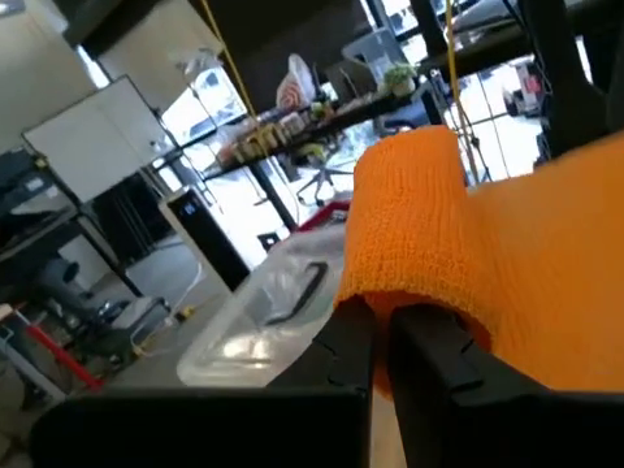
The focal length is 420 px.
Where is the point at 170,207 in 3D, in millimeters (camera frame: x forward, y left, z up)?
(1695, 555, 105)

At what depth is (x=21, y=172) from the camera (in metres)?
2.905

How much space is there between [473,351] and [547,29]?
1.719 ft

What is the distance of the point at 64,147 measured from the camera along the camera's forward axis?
416.8 centimetres

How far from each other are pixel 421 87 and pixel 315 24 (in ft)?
6.006

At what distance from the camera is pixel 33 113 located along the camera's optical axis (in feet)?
13.666

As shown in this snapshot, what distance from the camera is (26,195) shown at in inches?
117.40

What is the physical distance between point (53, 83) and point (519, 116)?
4.268 meters

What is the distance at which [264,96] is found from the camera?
12.425ft

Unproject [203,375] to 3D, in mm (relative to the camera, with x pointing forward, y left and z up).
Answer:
(428, 109, -142)

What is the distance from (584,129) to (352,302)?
1.709ft

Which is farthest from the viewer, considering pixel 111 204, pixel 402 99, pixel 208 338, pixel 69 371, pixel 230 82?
pixel 111 204

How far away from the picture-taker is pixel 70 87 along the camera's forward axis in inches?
171.08

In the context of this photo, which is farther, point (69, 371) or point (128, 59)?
point (128, 59)

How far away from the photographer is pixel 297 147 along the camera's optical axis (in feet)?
7.715

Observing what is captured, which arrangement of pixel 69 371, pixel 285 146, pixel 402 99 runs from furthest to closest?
1. pixel 69 371
2. pixel 285 146
3. pixel 402 99

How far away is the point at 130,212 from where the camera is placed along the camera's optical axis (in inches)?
184.66

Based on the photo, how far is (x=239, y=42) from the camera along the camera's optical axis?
3673mm

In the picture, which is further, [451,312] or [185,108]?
[185,108]

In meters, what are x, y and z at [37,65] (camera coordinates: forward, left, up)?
(4.131, 2.606, 1.598)

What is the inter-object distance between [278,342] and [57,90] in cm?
483.3

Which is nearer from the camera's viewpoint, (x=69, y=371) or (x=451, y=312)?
(x=451, y=312)

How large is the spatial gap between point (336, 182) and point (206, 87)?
1543mm
